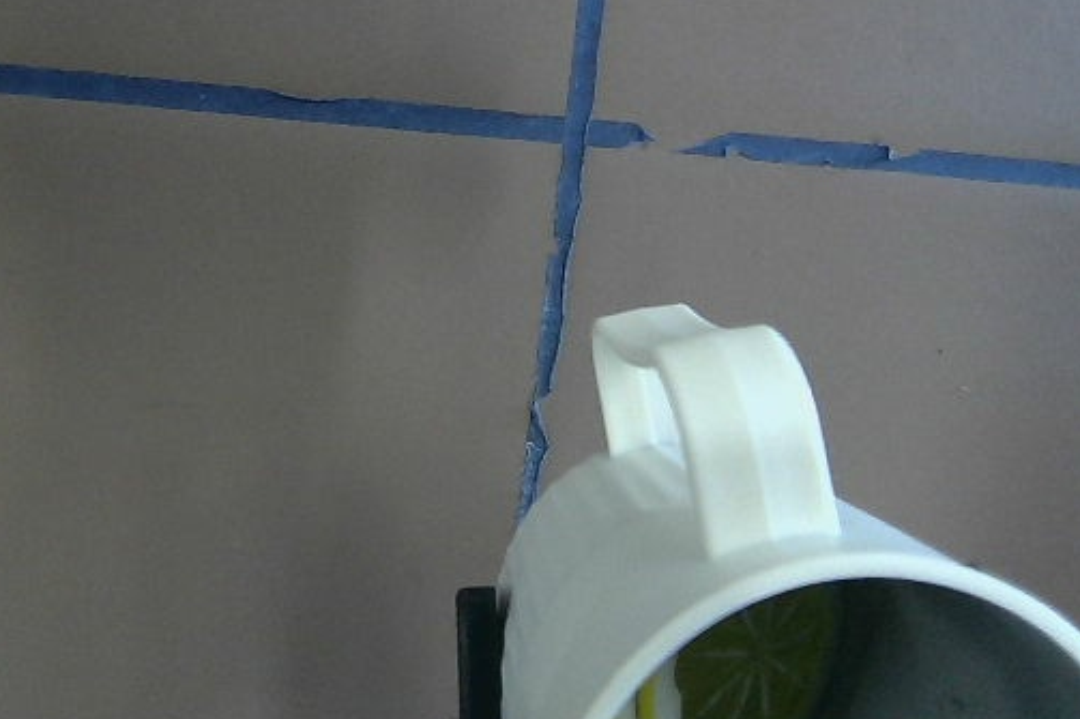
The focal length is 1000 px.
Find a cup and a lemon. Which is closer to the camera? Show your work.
Cup: pixel (705, 516), depth ≈ 17.6 cm
Lemon: pixel (752, 677), depth ≈ 21.8 cm
Compare the depths: 17.6 < 21.8
Closer: cup
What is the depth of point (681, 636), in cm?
15.8
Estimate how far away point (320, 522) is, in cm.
38.8
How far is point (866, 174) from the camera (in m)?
0.39
